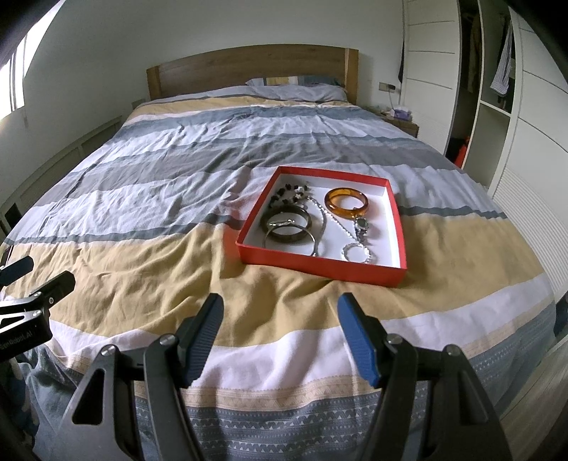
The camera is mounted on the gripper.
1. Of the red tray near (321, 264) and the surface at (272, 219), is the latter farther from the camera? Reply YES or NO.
YES
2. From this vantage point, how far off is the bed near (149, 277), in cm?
24.1 cm
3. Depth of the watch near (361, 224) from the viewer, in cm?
29.9 cm
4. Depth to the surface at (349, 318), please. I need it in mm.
94 mm
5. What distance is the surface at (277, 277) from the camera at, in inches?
10.0 in
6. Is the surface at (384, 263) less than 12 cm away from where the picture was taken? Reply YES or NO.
NO
